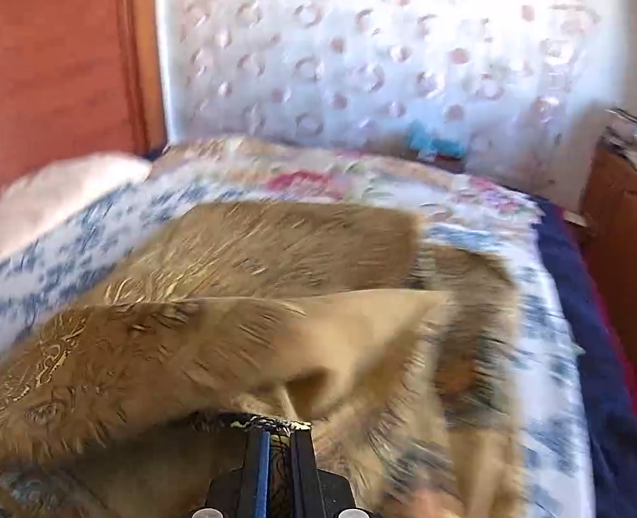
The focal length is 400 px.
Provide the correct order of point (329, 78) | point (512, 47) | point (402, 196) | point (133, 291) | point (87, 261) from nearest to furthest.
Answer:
point (133, 291)
point (87, 261)
point (402, 196)
point (512, 47)
point (329, 78)

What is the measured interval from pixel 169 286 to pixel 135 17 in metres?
1.346

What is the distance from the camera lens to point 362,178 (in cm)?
125.1

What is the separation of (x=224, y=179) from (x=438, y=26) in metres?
1.301

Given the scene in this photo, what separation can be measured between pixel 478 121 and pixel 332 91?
2.392 ft

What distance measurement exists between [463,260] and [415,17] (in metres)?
1.805

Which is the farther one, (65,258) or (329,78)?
(329,78)

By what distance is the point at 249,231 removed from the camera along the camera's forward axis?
34.7 cm

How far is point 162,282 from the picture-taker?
0.283m

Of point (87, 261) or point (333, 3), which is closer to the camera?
point (87, 261)

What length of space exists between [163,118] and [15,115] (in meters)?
1.518

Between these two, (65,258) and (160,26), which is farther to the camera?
(160,26)

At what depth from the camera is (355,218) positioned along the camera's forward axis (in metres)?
0.345

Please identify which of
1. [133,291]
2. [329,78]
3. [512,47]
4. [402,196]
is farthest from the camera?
[329,78]

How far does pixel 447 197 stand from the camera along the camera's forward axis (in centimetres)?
119.1

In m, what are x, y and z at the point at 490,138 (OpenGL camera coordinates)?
(0.842, 0.626, -1.806)

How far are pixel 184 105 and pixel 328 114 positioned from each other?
2.788 ft

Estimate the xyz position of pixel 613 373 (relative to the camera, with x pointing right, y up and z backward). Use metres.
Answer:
(0.570, -0.177, -0.593)

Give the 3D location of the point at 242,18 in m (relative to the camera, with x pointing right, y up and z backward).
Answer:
(-0.352, 1.295, -1.829)

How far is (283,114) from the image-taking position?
81.31 inches

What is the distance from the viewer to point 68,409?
5.78 inches

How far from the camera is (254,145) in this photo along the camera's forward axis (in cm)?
147.8

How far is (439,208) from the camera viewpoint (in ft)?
3.654
